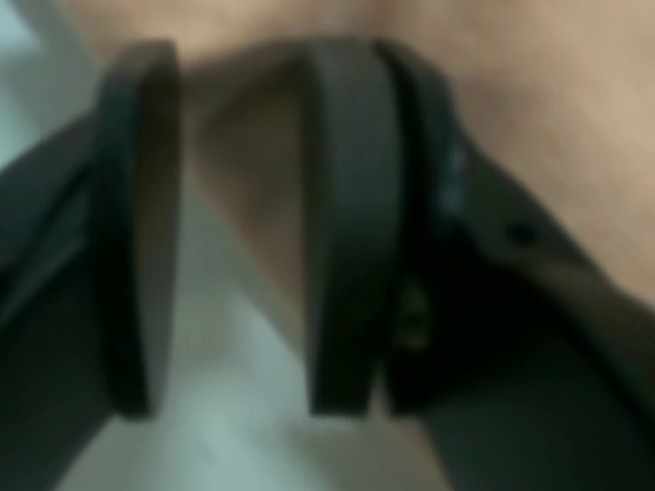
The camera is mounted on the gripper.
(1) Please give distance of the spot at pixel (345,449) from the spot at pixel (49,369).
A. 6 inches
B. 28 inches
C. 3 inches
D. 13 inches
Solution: C.
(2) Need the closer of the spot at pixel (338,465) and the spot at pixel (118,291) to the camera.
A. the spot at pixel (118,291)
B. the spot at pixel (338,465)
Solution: A.
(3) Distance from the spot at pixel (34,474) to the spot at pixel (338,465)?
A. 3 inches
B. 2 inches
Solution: A.
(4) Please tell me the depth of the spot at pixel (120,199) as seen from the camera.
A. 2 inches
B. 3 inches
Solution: B.
